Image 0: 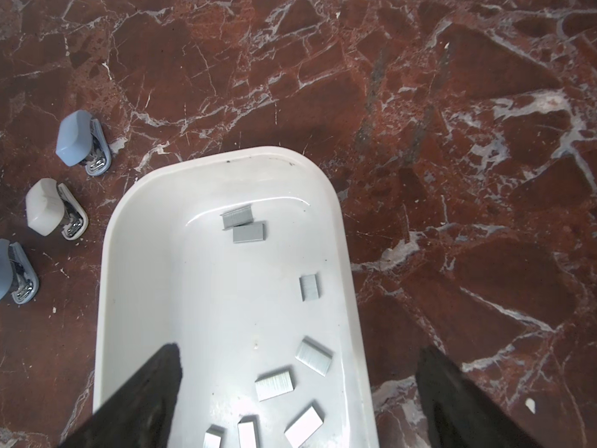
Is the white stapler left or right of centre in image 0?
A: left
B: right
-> A
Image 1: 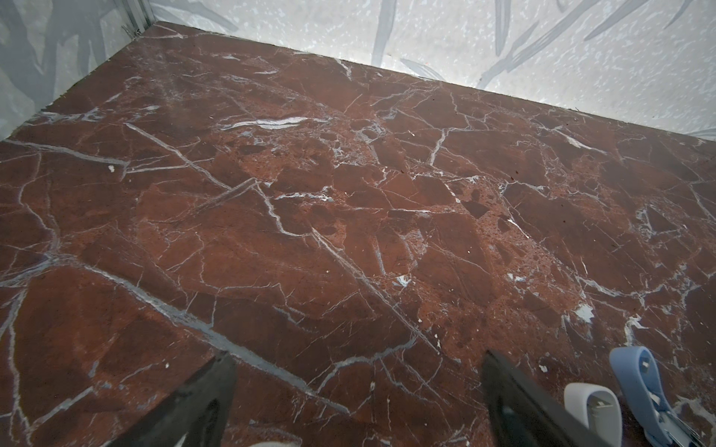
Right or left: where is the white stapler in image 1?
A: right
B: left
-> A
